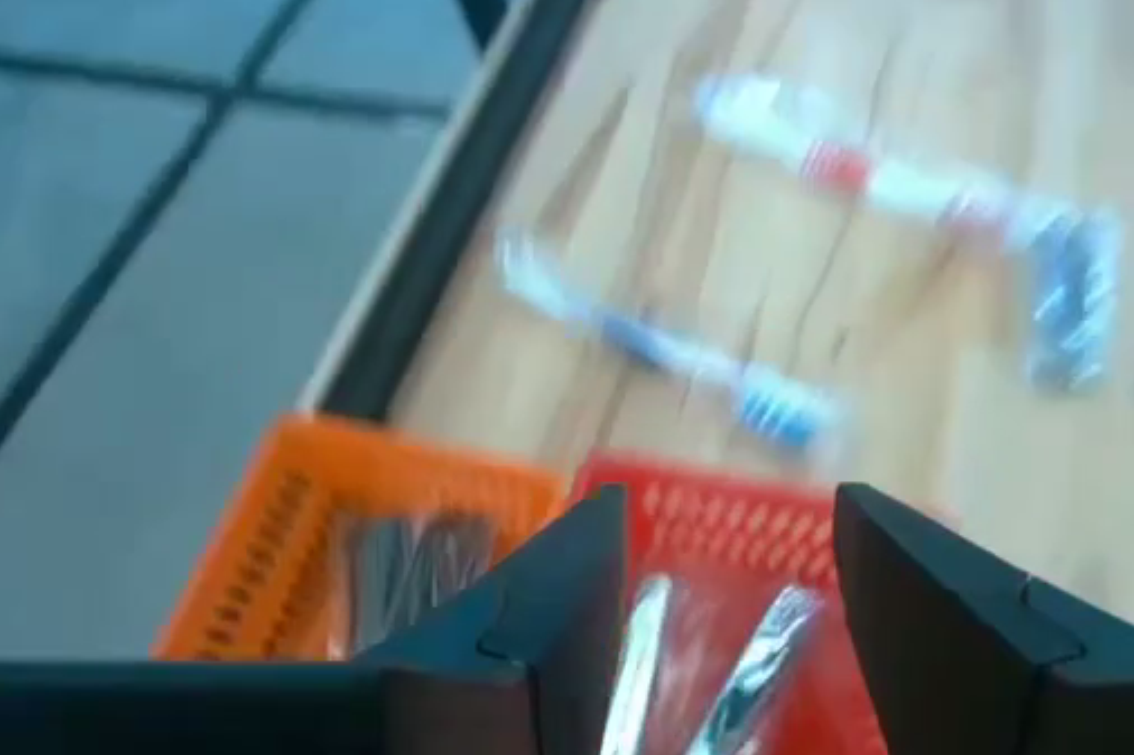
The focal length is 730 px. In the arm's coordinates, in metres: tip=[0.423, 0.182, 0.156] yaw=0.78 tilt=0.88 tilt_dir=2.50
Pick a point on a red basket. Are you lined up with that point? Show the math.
Red basket: pixel (729, 532)
Going straight down, the gripper lands at: (791, 670)
Error right in the image ≈ -0.016 m
Error up in the image ≈ 0.042 m
Image right, in the arm's axes = (cos(yaw), sin(yaw)) = (cos(0.78), sin(0.78)) = (0.711, 0.703)
Image up, in the arm's axes = (-sin(yaw), cos(yaw)) = (-0.703, 0.711)
Move = error right · image right + error up · image up = -0.016 · (0.711, 0.703) + 0.042 · (-0.703, 0.711) = (-0.041, 0.019) m
Target = tip + move = (0.423, 0.182) + (-0.041, 0.019) = (0.382, 0.201) m
Length of the move = √((-0.041)² + 0.019²) = 0.045 m
Lined up (within 0.02 m)? 0.045 ≥ 0.02, so no
